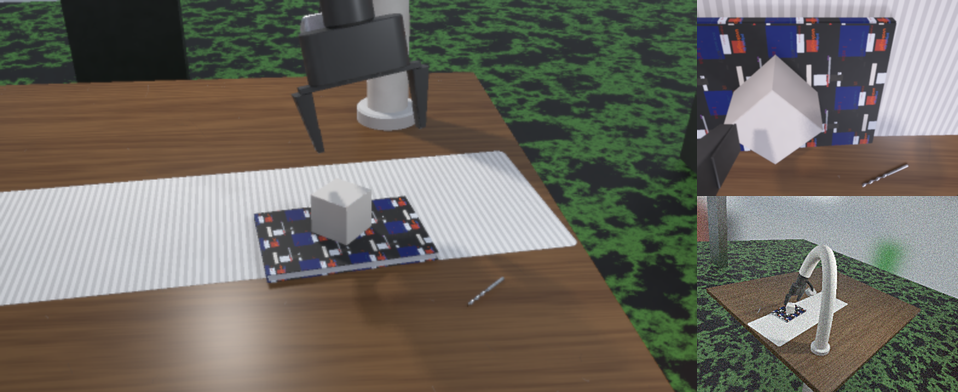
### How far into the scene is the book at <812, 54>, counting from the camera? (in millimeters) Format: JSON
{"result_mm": 189}

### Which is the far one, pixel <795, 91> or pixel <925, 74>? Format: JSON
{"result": "pixel <925, 74>"}

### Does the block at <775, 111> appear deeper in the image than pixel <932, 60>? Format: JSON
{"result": false}

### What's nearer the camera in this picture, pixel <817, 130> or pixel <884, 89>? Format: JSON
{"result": "pixel <817, 130>"}

